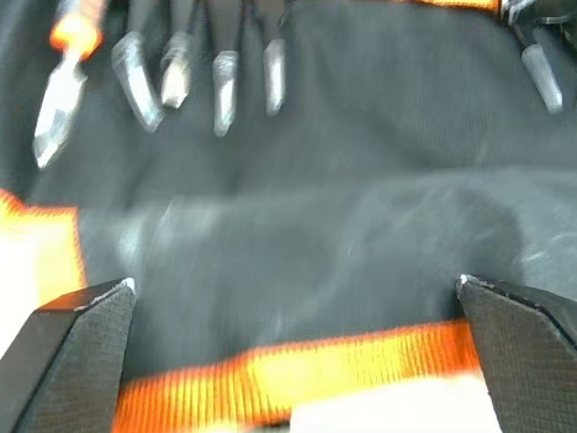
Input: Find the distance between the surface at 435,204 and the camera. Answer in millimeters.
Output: 118 millimetres
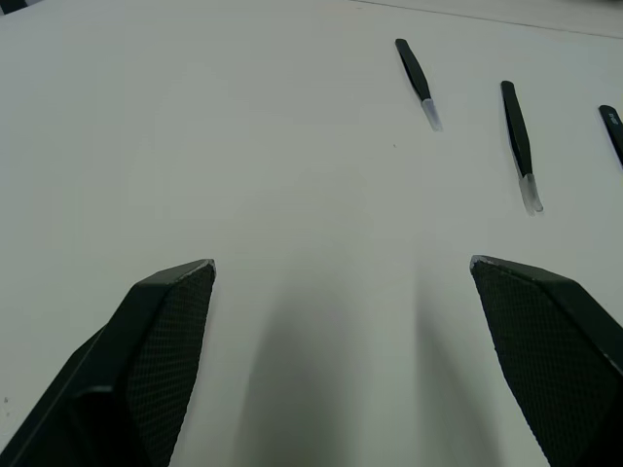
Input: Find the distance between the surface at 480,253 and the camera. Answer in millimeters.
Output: 149 millimetres
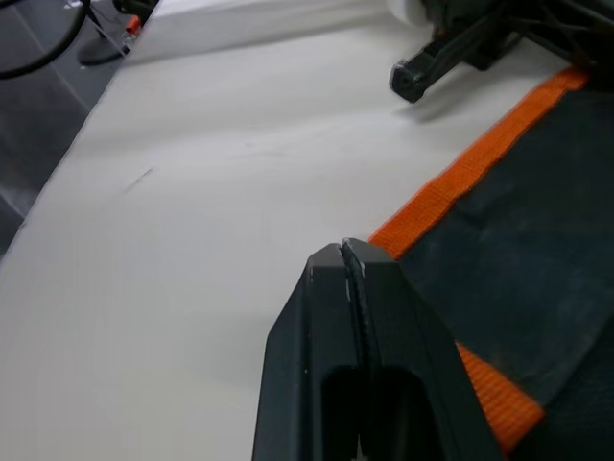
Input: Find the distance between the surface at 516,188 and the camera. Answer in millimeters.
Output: 108 millimetres
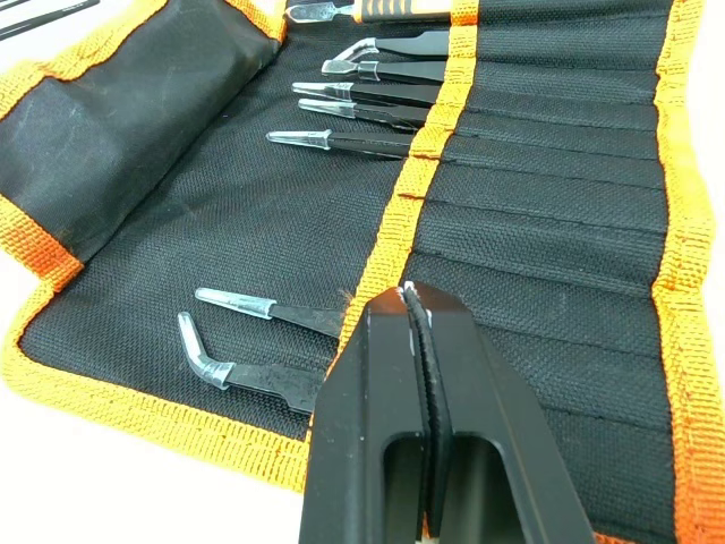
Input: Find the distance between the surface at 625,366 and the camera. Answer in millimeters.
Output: 90 millimetres
